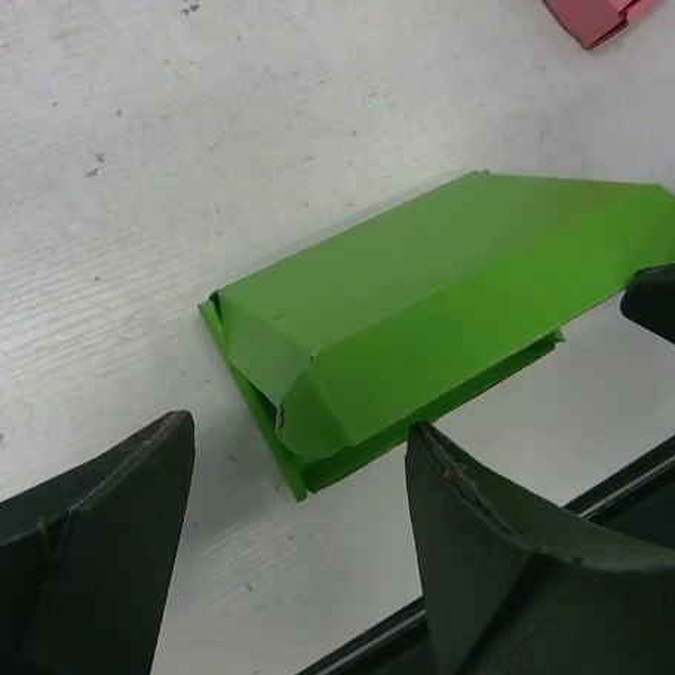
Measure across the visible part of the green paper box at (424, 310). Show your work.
True size: about 15.2 cm
Endpoints: (246, 400), (664, 191)
Apparent size = sqrt((664 - 246)^2 + (400 - 191)^2) = 467 px
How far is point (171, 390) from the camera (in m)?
0.224
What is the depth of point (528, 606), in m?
0.061
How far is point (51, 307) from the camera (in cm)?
21.4
